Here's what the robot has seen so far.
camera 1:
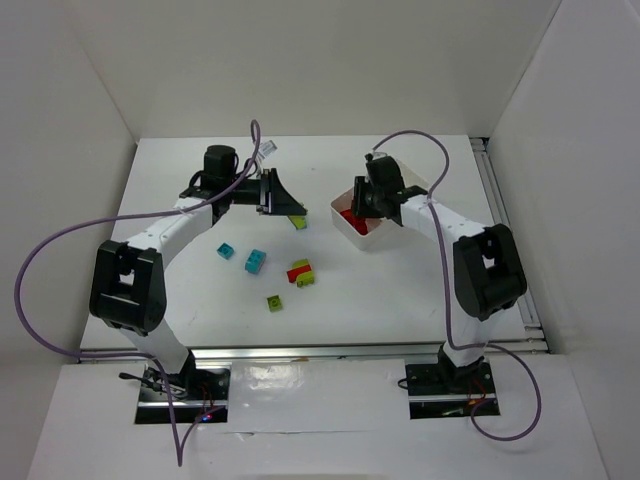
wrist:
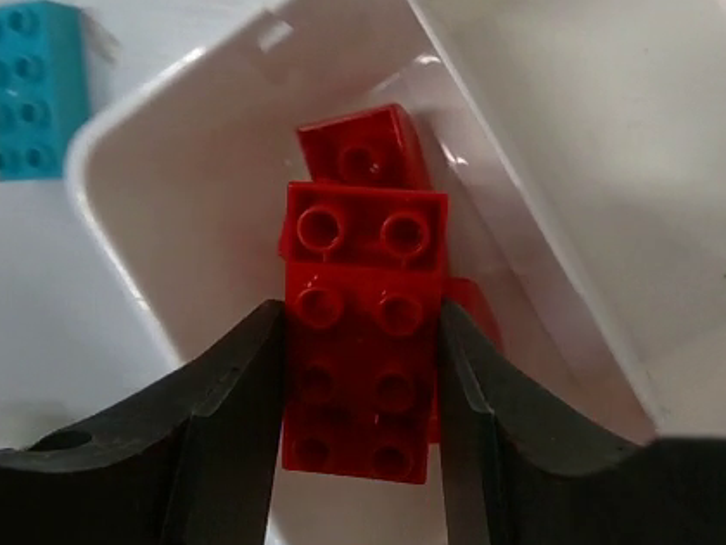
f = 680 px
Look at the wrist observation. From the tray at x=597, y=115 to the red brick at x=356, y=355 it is 0.117 meters.
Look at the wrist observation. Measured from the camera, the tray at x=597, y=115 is 0.203 meters away.
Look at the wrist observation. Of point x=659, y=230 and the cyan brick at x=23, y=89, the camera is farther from the cyan brick at x=23, y=89.
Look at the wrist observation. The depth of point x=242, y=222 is 0.197 meters.
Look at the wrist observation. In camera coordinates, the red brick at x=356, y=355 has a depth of 0.138 meters.
